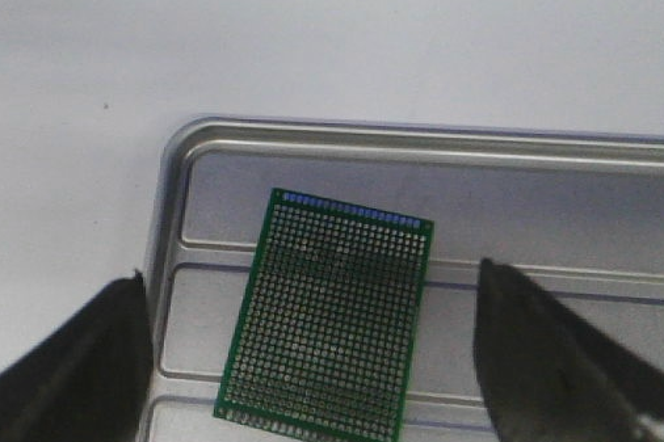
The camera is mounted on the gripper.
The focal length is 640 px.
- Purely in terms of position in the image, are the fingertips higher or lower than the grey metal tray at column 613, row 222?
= lower
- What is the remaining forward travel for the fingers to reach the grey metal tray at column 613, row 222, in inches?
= 4
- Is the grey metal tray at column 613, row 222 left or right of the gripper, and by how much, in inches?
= 4 to the right
